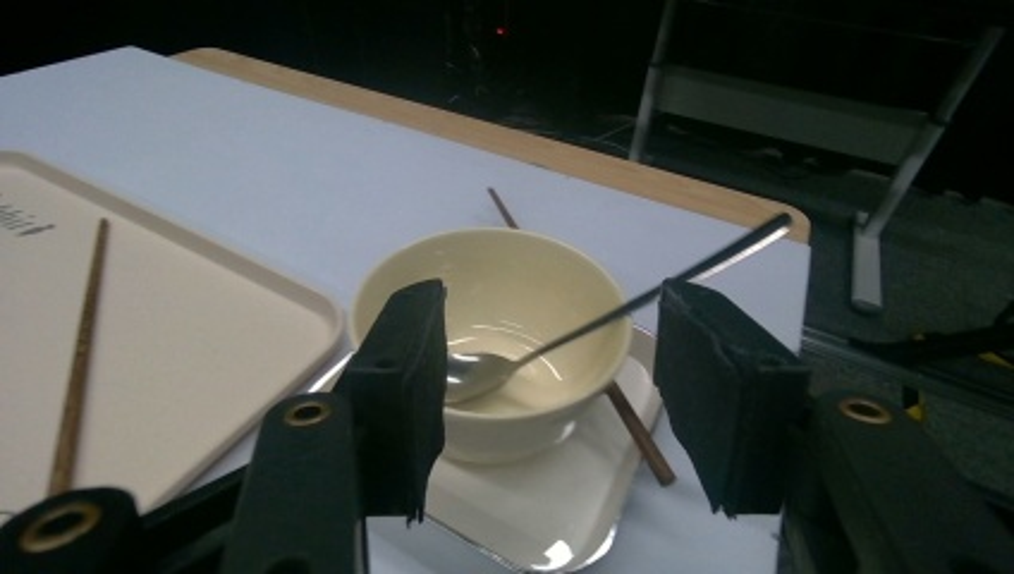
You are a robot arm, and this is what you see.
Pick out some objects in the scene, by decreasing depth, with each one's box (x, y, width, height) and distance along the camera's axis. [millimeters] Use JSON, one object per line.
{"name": "large beige tray", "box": [0, 153, 342, 359], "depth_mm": 288}
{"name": "cream bowl", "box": [349, 227, 282, 237], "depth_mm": 279}
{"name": "metal spoon", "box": [445, 213, 347, 191], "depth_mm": 254}
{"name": "brown chopstick", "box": [48, 218, 62, 277], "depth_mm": 231}
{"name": "brown chopstick", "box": [488, 187, 189, 299], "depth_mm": 230}
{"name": "small white tray", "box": [426, 330, 234, 242], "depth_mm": 228}

